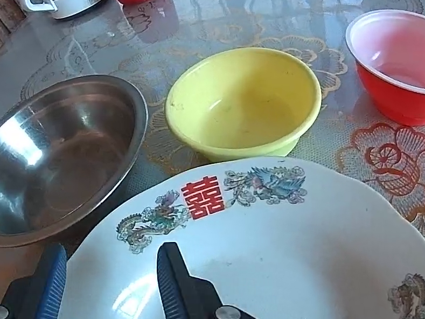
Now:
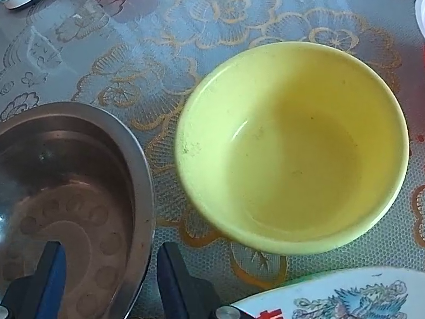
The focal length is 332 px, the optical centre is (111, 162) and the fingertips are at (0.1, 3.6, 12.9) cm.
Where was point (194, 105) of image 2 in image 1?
[182, 81]
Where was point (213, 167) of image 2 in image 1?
[192, 122]
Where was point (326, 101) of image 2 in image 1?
[275, 88]
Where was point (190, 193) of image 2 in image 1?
[174, 130]
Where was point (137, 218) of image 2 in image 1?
[131, 143]
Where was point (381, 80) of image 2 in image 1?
[311, 71]
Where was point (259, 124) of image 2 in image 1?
[229, 103]
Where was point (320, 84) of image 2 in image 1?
[272, 76]
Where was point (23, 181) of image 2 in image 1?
[55, 132]
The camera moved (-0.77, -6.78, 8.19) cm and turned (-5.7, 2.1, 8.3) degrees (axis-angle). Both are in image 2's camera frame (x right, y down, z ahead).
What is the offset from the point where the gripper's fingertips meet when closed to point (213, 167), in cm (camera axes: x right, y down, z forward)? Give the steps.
In image 1: (192, 122)
Lens distortion: small
Without the rotation = (192, 122) rotated by (5.7, -2.1, -8.3) degrees = (172, 78)
Parallax in y = 78 - 167 = -89 px
Pixels from centre = 78 - 162 = -84 px
Depth = (focal length · move down - pixels from centre · move ahead) / parallax = (332 · (-6.78) - (-84) · 8.19) / (-89) = (-2250.96 - (-687.96)) / (-89) = -1563 / (-89) = 17.6 cm
Right of the camera ≈ 5.6 cm
Down from the camera ≈ 0.3 cm
From the fingertips = (right, down, depth) - fingertips = (5.6, 0.3, 17.6) - (0.1, 3.6, 12.9) = (5.5, -3.3, 4.7) cm
Between the fingers? no
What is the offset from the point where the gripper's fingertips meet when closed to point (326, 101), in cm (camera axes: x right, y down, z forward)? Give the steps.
In image 1: (275, 88)
Lens distortion: too large to triangulate
Depth by eye ≈ 15.6 cm
Right of the camera ≈ 12.1 cm
Down from the camera ≈ -3.5 cm
From the fingertips = (right, down, depth) - fingertips = (12.1, -3.5, 15.6) - (0.1, 3.6, 12.9) = (12.0, -7.1, 2.7) cm
Between the fingers? no
